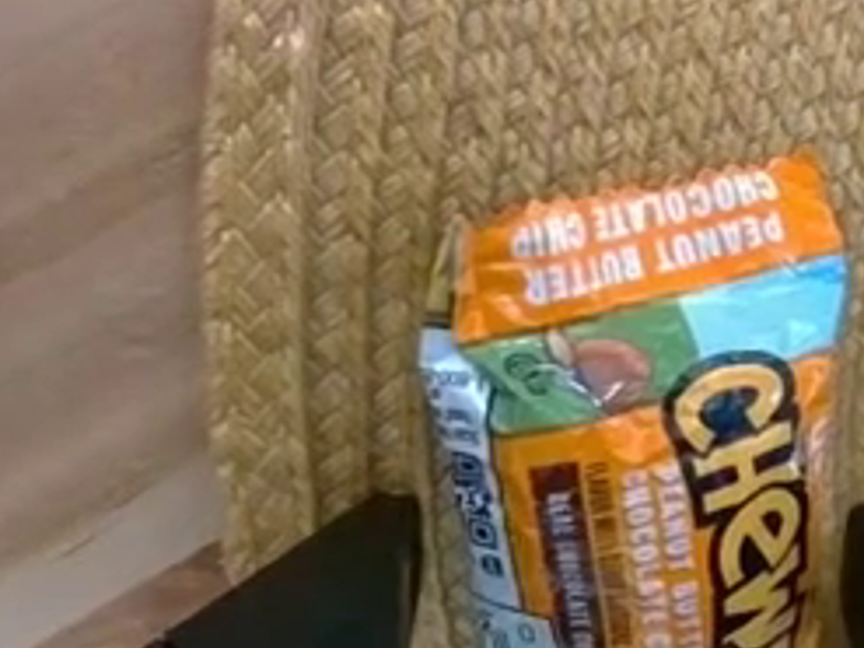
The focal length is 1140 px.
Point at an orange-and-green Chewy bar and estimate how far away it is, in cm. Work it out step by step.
Pixel: (669, 642)
Edges: (470, 569), (809, 569)
Span in pixels = 809 − 470 = 339 px
True span ≈ 3.1 cm
Distance = focal length × true span ÷ span in pixels = 1140 × 3.1 ÷ 339 = 10.4 cm
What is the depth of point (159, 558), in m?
0.109
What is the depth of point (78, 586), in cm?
10.8
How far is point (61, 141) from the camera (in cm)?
9.2
